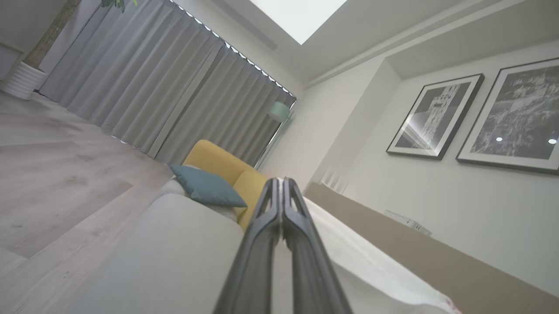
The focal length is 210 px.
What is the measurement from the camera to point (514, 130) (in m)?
0.951

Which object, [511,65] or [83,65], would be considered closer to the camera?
[511,65]

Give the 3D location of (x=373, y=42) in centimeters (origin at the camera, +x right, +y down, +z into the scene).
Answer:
(92.9, -122.6, 208.0)

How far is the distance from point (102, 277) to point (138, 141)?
3.033 m

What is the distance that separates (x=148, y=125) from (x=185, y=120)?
512mm

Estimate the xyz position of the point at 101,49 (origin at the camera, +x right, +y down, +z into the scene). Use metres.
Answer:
(-2.397, -1.581, 2.758)

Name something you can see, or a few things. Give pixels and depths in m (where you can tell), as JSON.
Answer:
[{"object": "teal pillow", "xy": [208, 189], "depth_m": 1.465}, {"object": "curtains", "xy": [174, 96], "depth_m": 3.111}, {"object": "garment", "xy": [362, 262]}]

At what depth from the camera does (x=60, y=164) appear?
146.0 centimetres

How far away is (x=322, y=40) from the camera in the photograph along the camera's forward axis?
2459mm

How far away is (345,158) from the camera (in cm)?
187.3

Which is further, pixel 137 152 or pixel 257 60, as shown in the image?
pixel 257 60

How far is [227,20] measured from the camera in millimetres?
3157

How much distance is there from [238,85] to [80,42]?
213.0cm

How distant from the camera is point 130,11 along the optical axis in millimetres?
2800

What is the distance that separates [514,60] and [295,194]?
179.9 centimetres

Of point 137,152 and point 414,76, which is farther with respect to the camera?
point 137,152

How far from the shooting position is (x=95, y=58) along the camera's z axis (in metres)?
2.750

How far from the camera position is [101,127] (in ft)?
9.366
